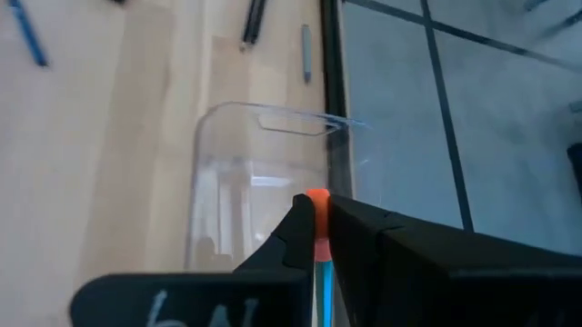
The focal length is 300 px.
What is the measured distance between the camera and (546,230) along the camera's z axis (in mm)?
1869

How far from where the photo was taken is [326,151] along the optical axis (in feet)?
1.198

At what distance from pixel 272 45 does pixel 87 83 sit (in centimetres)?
20.8

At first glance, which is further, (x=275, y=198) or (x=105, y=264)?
(x=275, y=198)

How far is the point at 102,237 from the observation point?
258 mm

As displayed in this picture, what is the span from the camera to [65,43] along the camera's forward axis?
29.0 cm

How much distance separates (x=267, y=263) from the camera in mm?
62

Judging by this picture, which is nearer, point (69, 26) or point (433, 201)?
point (69, 26)

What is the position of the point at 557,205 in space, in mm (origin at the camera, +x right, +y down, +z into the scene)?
(1785, 289, 1982)

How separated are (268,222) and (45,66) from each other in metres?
0.259

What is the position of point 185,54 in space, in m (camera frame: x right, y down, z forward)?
(-0.118, -0.121, 0.333)

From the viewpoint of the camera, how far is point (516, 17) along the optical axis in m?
2.448

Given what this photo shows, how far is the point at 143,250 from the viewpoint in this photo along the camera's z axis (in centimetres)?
26.7

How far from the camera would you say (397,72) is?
5.771 ft

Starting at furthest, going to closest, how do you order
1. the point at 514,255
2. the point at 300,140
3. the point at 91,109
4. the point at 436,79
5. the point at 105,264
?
the point at 436,79 > the point at 300,140 > the point at 91,109 > the point at 105,264 > the point at 514,255

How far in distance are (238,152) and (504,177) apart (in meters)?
2.073

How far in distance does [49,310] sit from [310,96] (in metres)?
0.327

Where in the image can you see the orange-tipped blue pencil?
(317, 272)
